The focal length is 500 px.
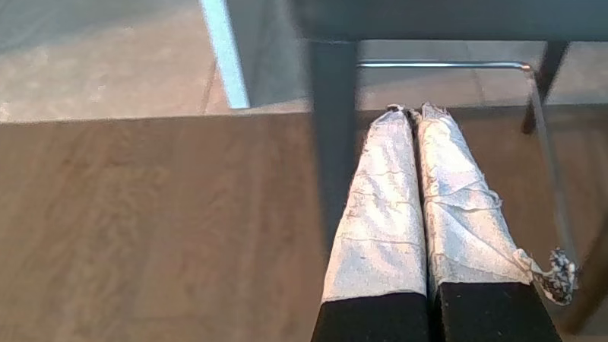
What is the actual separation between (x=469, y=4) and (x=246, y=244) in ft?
2.022

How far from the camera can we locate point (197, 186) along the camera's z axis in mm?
936

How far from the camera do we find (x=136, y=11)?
130.8 cm

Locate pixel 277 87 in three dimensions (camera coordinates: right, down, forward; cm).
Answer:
(-5.2, -18.4, 108.9)

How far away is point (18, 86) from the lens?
1.145 m

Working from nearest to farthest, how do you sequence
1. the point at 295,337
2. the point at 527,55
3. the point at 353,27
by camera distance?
the point at 353,27 → the point at 295,337 → the point at 527,55

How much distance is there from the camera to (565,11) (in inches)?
12.36

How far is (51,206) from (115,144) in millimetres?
162

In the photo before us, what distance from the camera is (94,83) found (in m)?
1.134

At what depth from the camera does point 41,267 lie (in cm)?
86.1

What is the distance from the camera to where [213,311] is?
2.574 ft

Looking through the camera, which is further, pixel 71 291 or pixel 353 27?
pixel 71 291

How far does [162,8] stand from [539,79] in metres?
0.948

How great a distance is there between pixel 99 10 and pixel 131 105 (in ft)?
1.302

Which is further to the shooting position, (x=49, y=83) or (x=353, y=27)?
(x=49, y=83)

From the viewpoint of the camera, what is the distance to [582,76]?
1.036 m

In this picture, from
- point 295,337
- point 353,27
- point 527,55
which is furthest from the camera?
point 527,55

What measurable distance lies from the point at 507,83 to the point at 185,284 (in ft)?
2.542

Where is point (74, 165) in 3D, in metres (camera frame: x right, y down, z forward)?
(-0.427, -0.012, 0.991)

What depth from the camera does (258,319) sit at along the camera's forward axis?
0.770m

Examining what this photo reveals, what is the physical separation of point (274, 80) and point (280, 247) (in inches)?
16.57

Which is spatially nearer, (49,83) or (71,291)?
(71,291)

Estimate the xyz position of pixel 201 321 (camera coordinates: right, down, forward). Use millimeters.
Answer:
(-150, 228, 778)
